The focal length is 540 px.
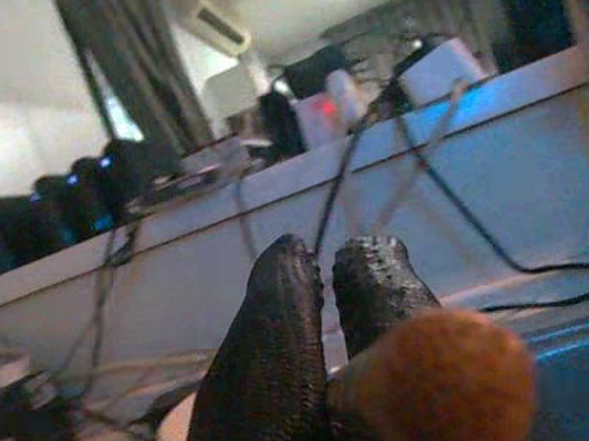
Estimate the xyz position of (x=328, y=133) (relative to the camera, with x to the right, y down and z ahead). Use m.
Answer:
(0.038, -0.099, 0.608)

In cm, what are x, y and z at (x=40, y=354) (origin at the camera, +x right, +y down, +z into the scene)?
(-33.7, 17.8, 69.7)

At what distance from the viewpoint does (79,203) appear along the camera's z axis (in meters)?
0.717

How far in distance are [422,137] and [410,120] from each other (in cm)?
2.1

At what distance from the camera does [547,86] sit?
1.650 ft

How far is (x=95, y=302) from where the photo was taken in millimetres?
661

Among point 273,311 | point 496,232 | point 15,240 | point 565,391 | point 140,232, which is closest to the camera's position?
point 273,311

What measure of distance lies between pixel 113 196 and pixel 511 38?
531mm

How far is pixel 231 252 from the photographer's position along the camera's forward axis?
0.603 m

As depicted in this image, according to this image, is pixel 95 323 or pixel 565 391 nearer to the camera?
pixel 565 391

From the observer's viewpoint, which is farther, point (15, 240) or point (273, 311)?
point (15, 240)

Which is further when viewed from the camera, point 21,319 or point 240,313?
point 21,319

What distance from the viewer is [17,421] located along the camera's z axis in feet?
1.978

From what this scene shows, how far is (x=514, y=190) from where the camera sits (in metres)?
0.529

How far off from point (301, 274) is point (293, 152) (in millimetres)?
557

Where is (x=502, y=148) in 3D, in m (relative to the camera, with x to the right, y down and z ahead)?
(0.204, -0.071, 0.526)

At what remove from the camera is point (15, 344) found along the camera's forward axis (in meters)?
0.708

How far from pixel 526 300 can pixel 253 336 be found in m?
0.524

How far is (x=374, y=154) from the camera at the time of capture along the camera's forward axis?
0.546 meters

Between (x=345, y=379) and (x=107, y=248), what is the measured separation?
624mm

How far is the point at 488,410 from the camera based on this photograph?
0.160 feet

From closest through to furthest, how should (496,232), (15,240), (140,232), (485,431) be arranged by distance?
(485,431)
(496,232)
(140,232)
(15,240)

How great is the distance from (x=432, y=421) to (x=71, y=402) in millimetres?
719
